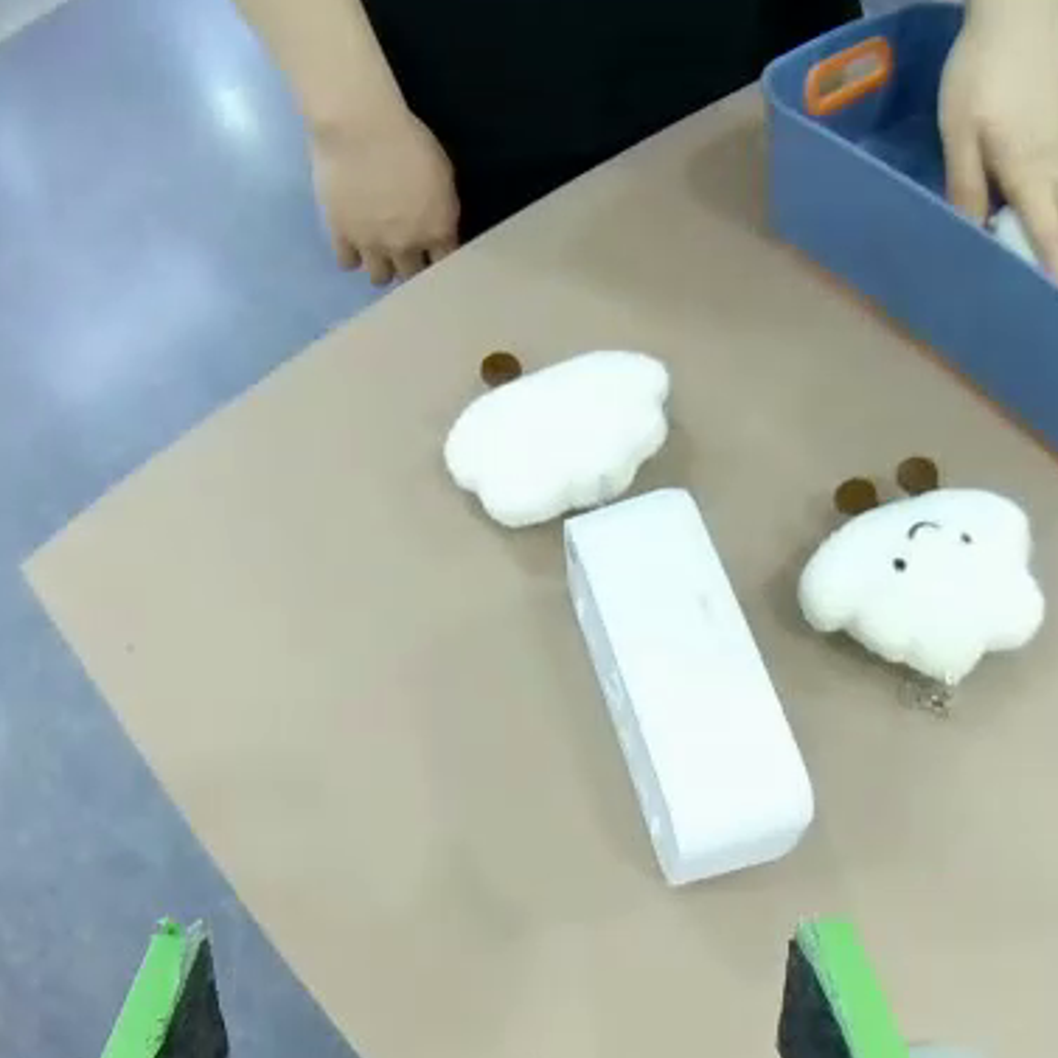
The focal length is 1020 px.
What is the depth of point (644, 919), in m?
0.37
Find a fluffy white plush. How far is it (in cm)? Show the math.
Location: (557, 442)
Opposite edges: (455, 480), (663, 402)
Apparent size = √((663 - 455)² + (480 - 402)²) = 222 px
Real size ≈ 9.6 cm
Distance = focal length × real size / apparent size = 1020 × 9.6 / 222 = 44.1 cm
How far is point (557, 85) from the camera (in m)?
0.56
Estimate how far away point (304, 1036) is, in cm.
118.8
